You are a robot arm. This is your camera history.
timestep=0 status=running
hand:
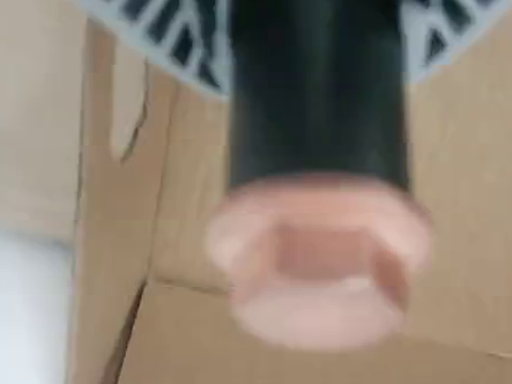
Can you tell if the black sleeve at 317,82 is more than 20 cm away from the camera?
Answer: no
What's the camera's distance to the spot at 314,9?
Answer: I'd say 10.1 cm.
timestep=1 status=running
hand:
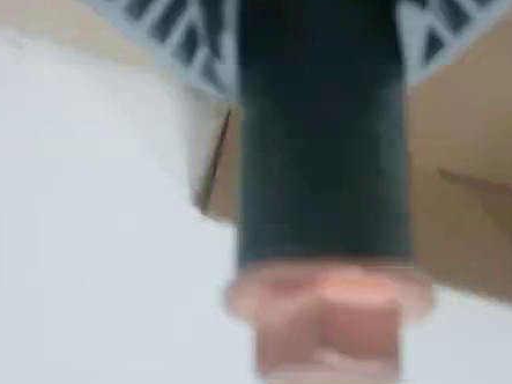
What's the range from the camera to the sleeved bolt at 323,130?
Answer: I'd say 10.1 cm.
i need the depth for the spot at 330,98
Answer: That's 10.2 cm.
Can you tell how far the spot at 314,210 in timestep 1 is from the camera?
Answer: Depth: 9.8 cm.
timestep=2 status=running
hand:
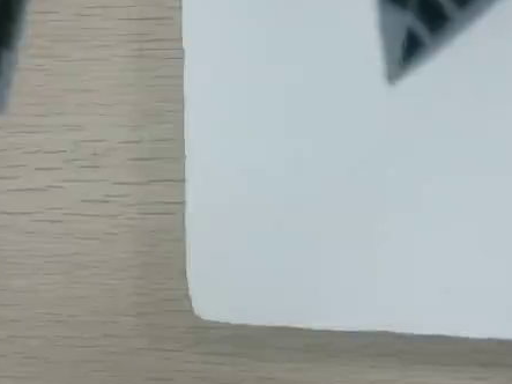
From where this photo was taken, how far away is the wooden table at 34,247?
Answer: About 26.9 cm.
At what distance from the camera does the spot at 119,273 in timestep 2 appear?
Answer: I'd say 26.9 cm.
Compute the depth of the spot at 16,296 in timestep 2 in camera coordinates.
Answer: About 26.6 cm.
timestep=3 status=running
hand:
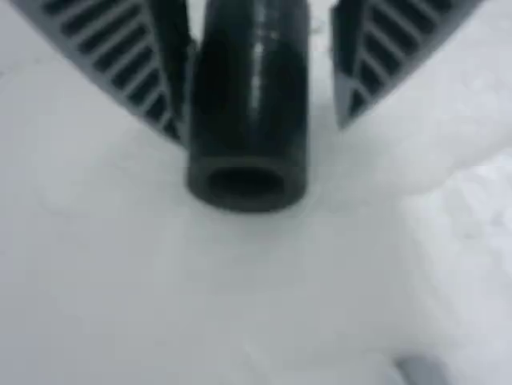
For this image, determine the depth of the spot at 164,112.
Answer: Approximately 8.3 cm.
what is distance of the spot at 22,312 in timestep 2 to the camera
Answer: Close to 26.6 cm.
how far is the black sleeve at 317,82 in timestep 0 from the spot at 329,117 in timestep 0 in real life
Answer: Around 0.7 cm.
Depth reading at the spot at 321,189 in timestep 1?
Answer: I'd say 9.9 cm.
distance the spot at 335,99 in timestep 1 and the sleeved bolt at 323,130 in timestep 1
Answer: They're about 0.7 cm apart.
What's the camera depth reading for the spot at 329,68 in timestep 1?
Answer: Somewhere near 10.4 cm.
